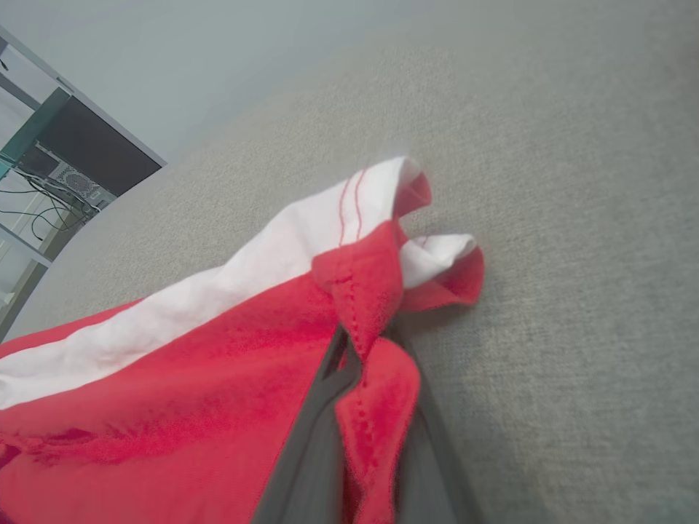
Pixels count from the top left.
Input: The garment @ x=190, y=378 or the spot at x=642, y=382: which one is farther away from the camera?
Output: The garment @ x=190, y=378.
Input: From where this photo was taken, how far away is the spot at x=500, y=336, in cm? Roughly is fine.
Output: 11 cm.
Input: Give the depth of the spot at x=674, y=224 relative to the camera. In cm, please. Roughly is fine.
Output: 9 cm.
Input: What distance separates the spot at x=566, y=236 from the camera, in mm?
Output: 109 mm.
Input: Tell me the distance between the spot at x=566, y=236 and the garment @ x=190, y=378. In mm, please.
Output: 144 mm.
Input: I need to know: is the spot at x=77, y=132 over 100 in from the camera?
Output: No.
